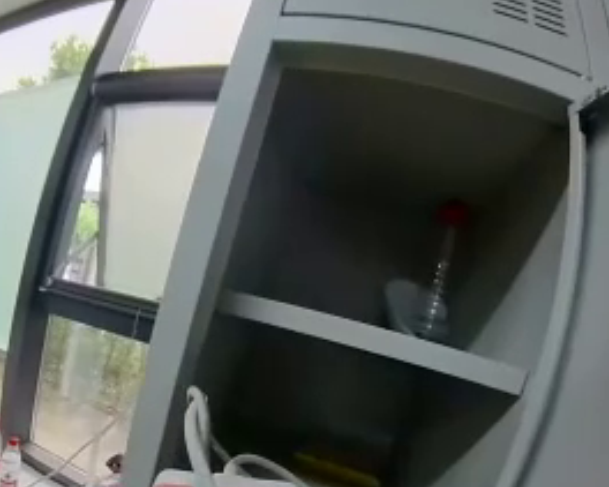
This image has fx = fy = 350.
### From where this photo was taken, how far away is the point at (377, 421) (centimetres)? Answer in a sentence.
Measured from the camera, the point at (377, 421) is 56.2 cm away.

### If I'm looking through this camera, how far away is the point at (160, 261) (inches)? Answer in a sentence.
Relative to the camera, the point at (160, 261) sits at a depth of 43.9 in.

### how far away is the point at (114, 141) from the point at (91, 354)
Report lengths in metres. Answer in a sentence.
Taking depth into account, the point at (91, 354) and the point at (114, 141) are 0.822 m apart.

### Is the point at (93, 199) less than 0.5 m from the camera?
No

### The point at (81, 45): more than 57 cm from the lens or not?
Yes

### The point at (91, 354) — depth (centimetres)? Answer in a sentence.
The estimated depth of the point at (91, 354) from the camera is 105.8 cm.

